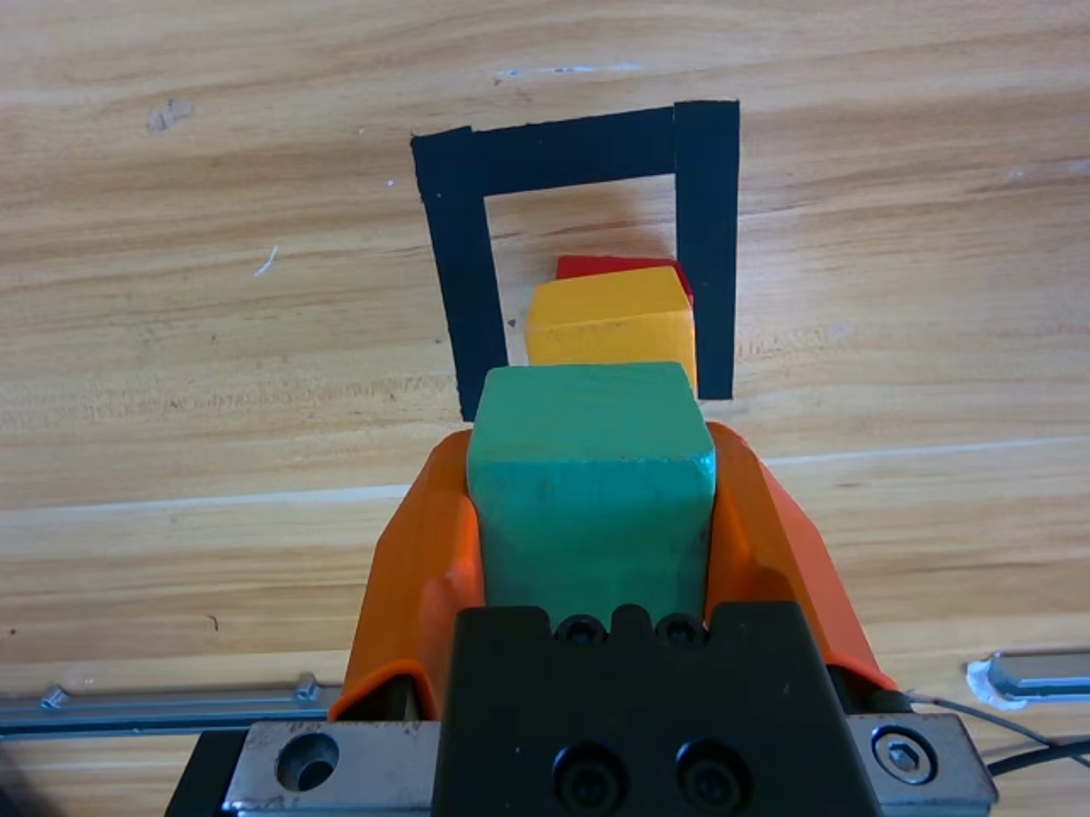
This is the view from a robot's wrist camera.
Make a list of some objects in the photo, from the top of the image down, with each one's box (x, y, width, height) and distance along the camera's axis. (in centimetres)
1. red block: [557, 255, 136, 51], 22.2 cm
2. yellow block: [526, 267, 171, 121], 15.4 cm
3. metal rail: [988, 652, 102, 51], 29.6 cm
4. metal rail: [0, 674, 341, 66], 33.4 cm

